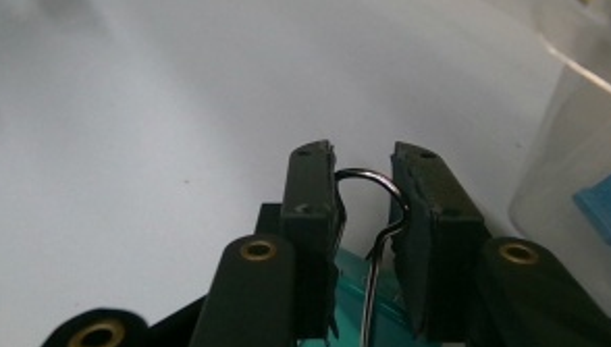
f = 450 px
does the camera sit more than 8 cm from pixel column 94, row 169
(Y/N) Y
Which is the more distant of pixel column 304, row 98 and pixel column 499, row 248? pixel column 304, row 98
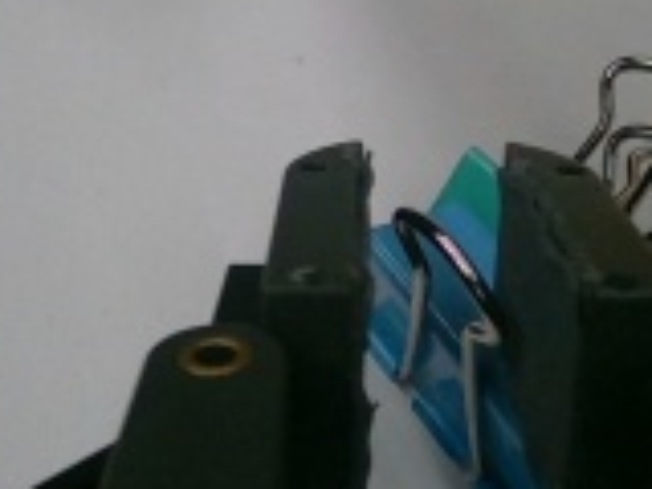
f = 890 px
does the camera sit more than 6 cm from pixel column 617, row 218
(Y/N) Y
Which is the more distant of the blue clip at pixel column 425, row 344 and pixel column 319, row 450? the blue clip at pixel column 425, row 344
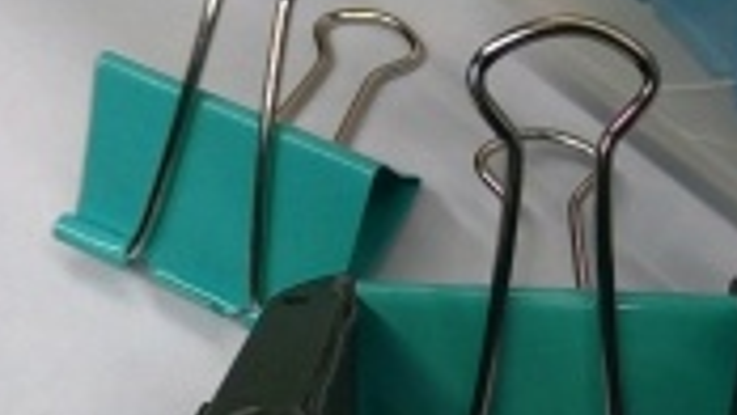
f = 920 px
does the camera sit more than 7.7 cm from pixel column 74, row 95
(Y/N) Y
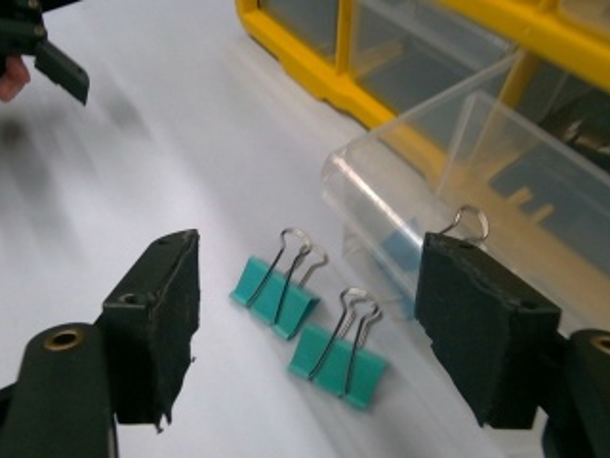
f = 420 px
does the camera sit more than 30 cm from the pulled-out drawer at pixel column 475, row 180
(Y/N) N
